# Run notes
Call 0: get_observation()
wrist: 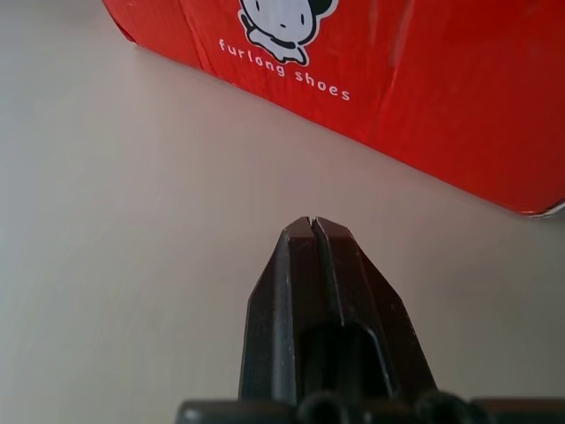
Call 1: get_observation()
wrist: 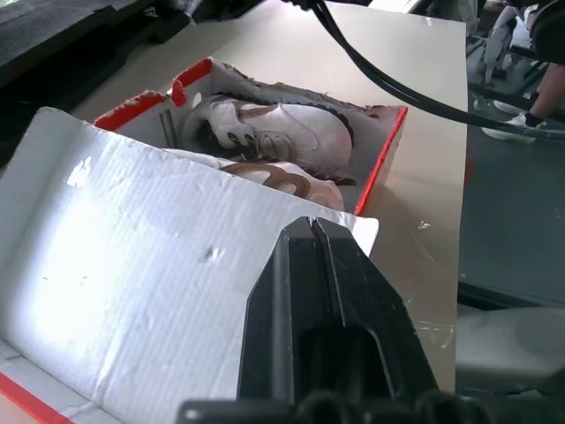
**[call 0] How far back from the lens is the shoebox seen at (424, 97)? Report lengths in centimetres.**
13.4

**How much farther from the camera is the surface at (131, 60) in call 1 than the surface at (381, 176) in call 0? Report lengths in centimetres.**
30.8

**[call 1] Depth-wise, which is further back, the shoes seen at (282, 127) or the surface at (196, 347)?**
shoes seen at (282, 127)

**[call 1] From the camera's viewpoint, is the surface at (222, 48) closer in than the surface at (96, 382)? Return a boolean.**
false

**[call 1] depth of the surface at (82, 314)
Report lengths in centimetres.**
17.4

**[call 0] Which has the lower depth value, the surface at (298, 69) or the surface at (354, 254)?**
surface at (354, 254)

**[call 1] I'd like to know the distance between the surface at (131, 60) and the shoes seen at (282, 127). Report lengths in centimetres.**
34.5

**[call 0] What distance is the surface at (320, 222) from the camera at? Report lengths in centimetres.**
8.5

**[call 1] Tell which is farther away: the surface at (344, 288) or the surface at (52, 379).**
surface at (52, 379)

